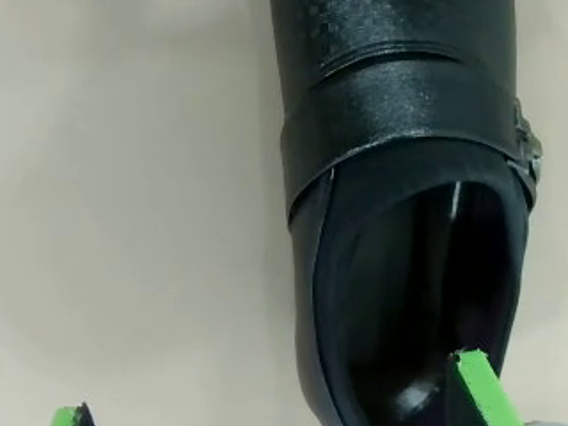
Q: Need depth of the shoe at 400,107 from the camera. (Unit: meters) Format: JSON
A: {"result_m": 0.164}
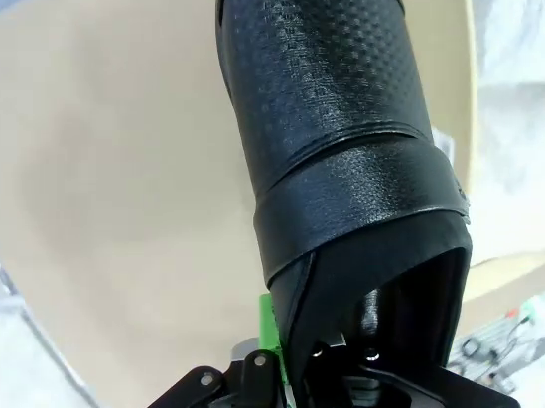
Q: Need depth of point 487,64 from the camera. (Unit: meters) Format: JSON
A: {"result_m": 0.255}
